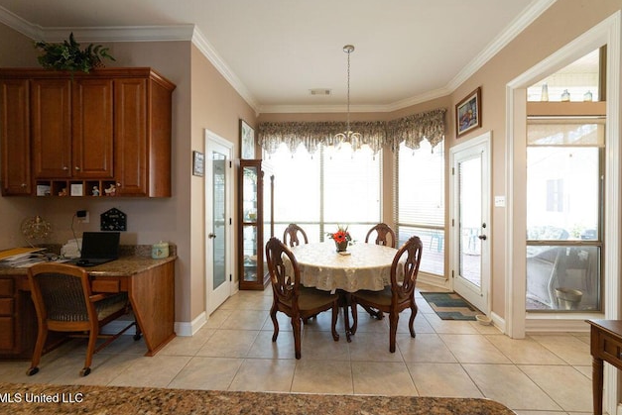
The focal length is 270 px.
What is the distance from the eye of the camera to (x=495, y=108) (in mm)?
2957

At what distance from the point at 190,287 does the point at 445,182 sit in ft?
12.2

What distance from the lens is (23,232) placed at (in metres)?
2.65

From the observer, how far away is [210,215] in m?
3.16

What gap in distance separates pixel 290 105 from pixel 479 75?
113 inches

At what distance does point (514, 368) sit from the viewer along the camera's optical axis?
223 cm

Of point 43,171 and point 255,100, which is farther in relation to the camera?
point 255,100

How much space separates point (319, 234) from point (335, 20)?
3.32 metres

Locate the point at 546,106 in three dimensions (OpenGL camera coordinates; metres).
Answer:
(2.46, 1.06, -2.82)

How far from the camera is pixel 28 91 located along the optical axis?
2.46 meters

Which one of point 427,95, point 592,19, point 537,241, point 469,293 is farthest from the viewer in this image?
point 427,95

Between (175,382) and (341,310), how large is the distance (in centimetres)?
192

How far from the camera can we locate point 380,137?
4.69 meters

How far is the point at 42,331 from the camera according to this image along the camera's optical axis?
2125 mm

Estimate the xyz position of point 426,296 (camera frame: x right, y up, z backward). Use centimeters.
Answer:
(163, -126, -384)

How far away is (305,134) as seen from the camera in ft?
15.6

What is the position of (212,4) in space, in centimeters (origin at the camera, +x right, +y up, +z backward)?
(-85, 177, -235)

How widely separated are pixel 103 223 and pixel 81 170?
555 mm

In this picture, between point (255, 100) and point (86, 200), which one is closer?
point (86, 200)

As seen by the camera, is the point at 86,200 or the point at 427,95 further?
the point at 427,95

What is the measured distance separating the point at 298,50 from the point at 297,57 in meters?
0.18

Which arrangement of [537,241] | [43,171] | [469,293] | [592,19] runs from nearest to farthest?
[592,19], [43,171], [537,241], [469,293]

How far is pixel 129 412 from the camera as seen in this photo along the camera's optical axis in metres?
0.58
